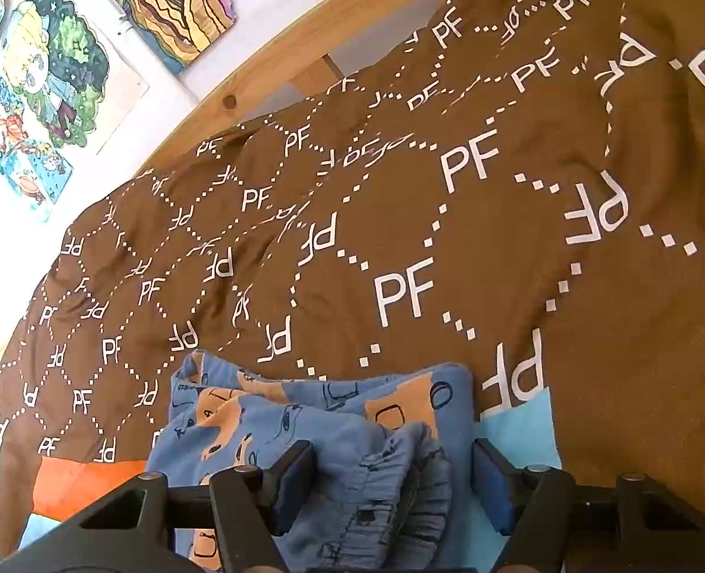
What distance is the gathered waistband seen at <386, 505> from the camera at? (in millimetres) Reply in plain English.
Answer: 117 millimeters from the camera.
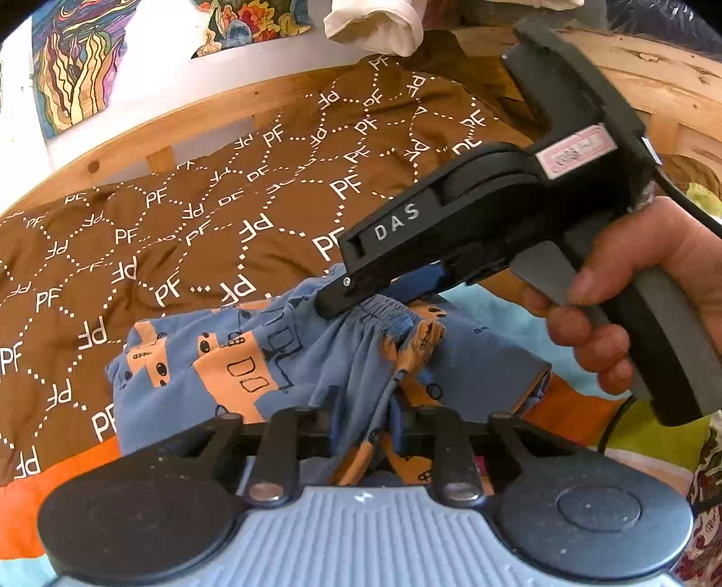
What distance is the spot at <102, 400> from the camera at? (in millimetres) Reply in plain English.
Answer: 202 millimeters from the camera.
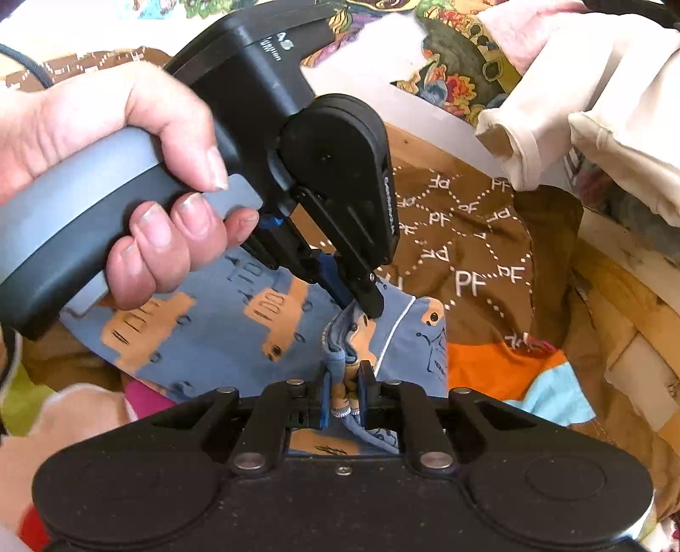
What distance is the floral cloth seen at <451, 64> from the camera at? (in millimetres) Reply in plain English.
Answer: 520 millimeters from the camera.
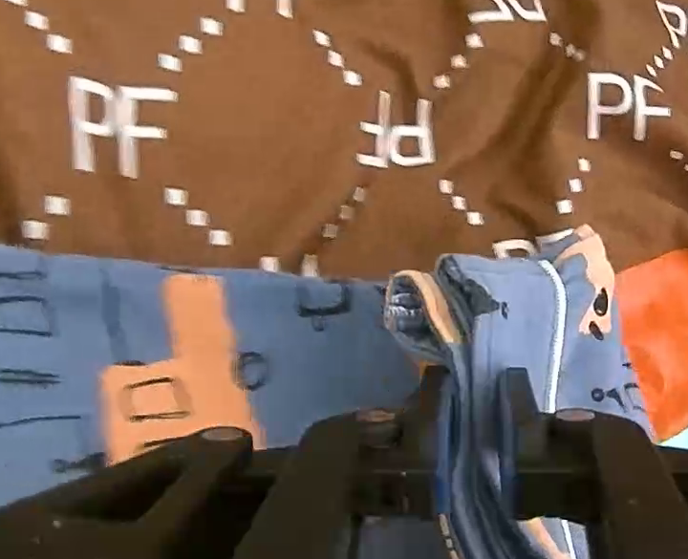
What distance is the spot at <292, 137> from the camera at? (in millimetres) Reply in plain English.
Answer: 224 millimeters from the camera.
